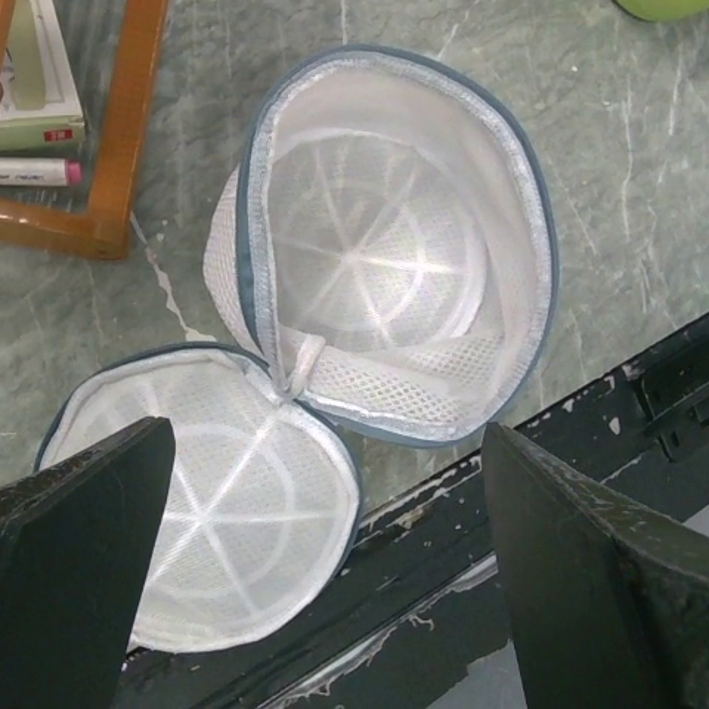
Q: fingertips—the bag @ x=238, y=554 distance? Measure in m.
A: 0.191 metres
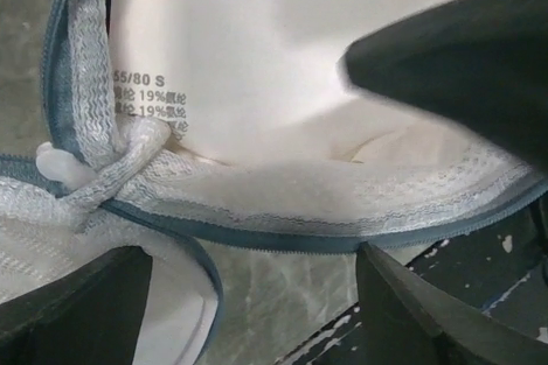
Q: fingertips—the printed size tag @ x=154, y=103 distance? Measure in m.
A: 0.052 metres
